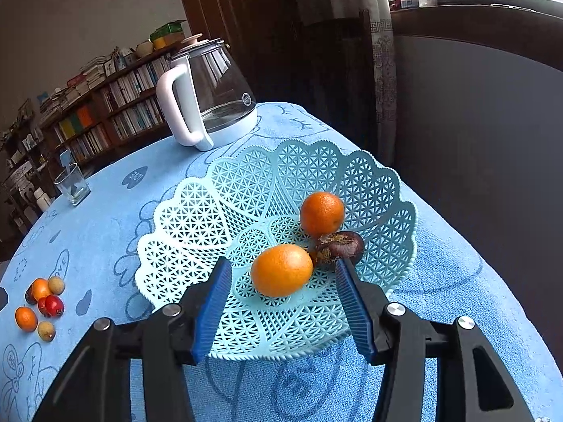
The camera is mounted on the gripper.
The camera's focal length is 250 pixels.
Q1. Edge to edge, how wide is the small orange fruit at x=280, y=270 (cm)? Roughly is fine.
A1. 4 cm

Q2. How far is the small orange fruit at x=280, y=270 located from the dark fruit at x=329, y=248 (cm)? Roughly is fine.
A2. 4 cm

Q3. Distance from camera: which is greater, the turquoise lattice basket or the dark fruit at x=329, y=248?
A3. the turquoise lattice basket

